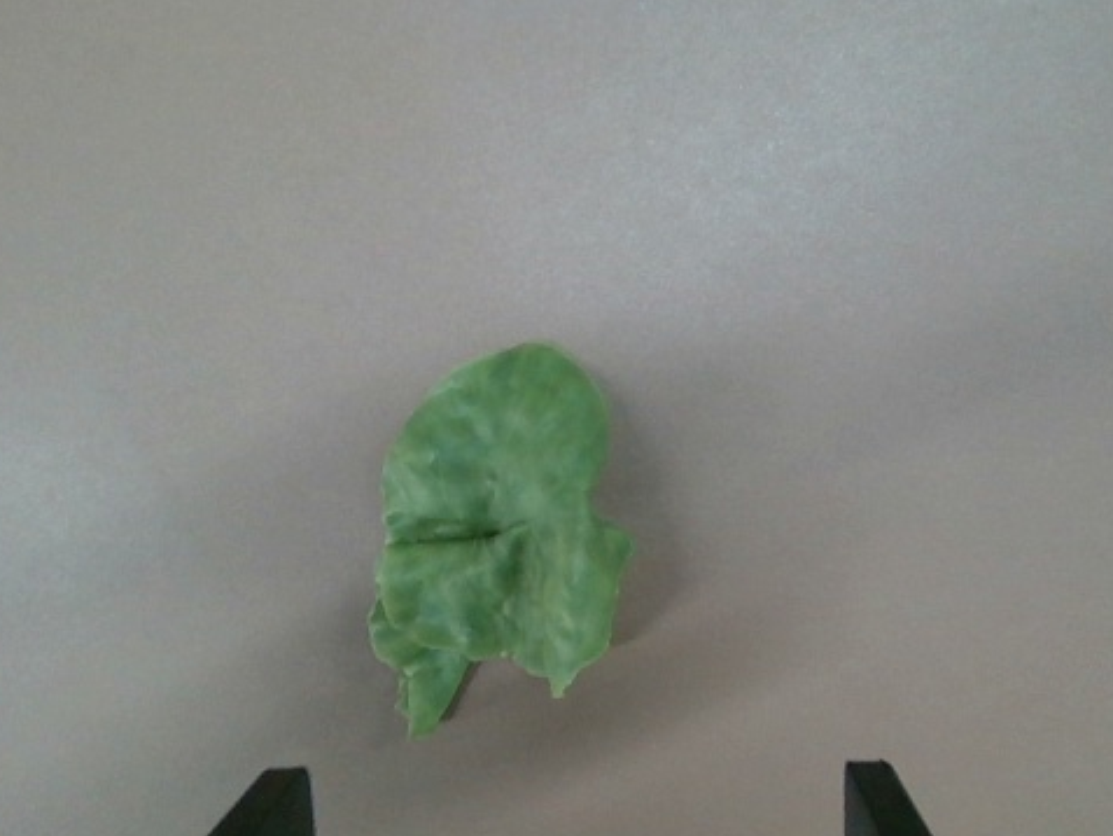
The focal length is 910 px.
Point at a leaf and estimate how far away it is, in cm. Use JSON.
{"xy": [500, 566], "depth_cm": 30.7}
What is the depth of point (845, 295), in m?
0.302
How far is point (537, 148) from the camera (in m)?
0.291
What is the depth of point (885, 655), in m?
0.324
